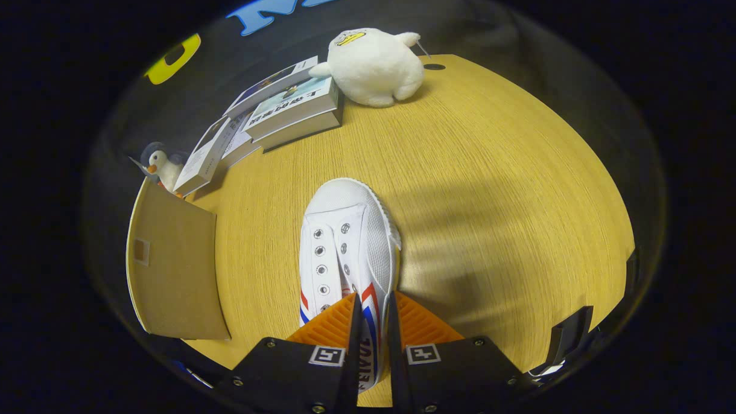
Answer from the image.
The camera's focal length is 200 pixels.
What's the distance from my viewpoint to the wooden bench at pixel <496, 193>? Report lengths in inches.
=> 7.0
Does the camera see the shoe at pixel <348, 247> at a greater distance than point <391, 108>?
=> no
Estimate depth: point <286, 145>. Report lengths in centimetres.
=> 32.4
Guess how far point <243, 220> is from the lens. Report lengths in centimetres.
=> 27.5
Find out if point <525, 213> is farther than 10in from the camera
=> no
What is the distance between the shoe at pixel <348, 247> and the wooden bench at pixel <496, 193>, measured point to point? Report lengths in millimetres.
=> 162
